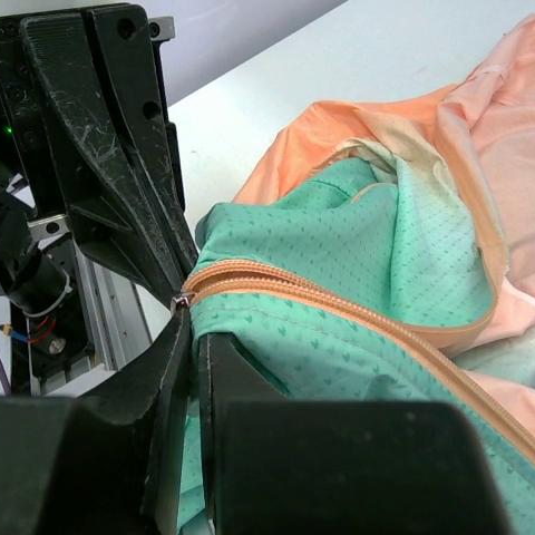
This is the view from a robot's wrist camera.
[request] If you numbered the orange zipper at x=327, y=307 and the slider at x=184, y=298 from right to left, which would get number 1: the slider at x=184, y=298 or the orange zipper at x=327, y=307?
[reply] the orange zipper
[request] If something were placed exactly halfway between the orange zipper at x=327, y=307 and the slider at x=184, y=298, would it appear to the right of the orange zipper at x=327, y=307?
[reply] no
